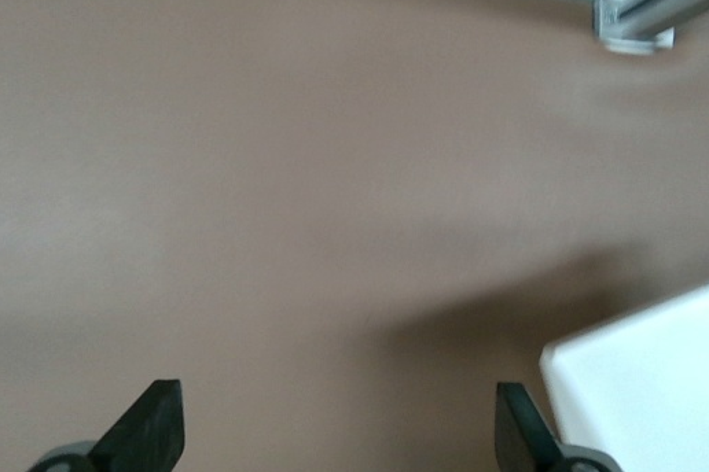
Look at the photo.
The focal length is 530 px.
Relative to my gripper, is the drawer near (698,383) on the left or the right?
right
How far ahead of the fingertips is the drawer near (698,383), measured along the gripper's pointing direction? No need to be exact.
~6 inches
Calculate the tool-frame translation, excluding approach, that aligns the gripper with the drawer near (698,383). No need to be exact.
8 inches right and 2 inches down
